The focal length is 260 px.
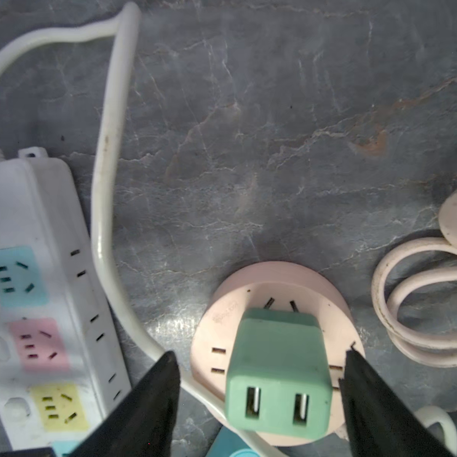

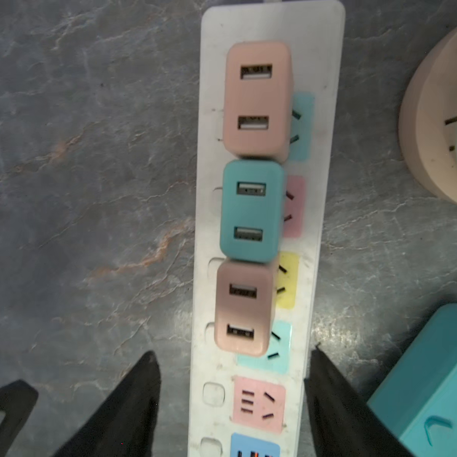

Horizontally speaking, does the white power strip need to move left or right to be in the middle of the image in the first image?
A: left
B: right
B
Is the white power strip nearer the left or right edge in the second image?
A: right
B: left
A
